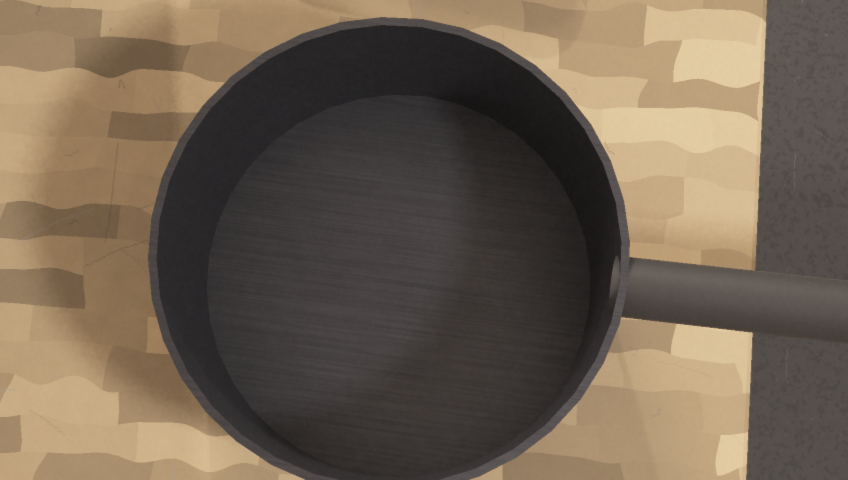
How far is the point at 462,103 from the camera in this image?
61.2cm

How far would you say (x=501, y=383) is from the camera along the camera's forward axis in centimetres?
59.8

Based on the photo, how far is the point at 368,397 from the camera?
59.8 centimetres

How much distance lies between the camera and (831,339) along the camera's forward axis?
0.50 m

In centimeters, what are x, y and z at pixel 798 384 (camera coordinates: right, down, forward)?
(30.9, 11.9, 120.8)

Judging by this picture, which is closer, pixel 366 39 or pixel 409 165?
pixel 366 39

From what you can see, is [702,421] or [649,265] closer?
[649,265]

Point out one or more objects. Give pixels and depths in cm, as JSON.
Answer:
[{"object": "pot", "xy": [414, 257], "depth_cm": 60.6}]

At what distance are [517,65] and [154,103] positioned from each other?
0.580 ft

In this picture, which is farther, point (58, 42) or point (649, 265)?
point (58, 42)

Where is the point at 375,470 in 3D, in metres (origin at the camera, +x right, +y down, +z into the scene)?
(-0.020, 0.094, 0.593)

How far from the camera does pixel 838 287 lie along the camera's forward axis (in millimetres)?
499

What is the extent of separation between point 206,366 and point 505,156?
0.506 ft

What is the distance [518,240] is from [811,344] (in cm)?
67.4

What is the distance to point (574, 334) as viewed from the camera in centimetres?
60.0

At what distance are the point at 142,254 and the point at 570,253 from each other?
7.04 inches

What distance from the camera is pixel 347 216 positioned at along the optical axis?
0.61m

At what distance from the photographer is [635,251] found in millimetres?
609
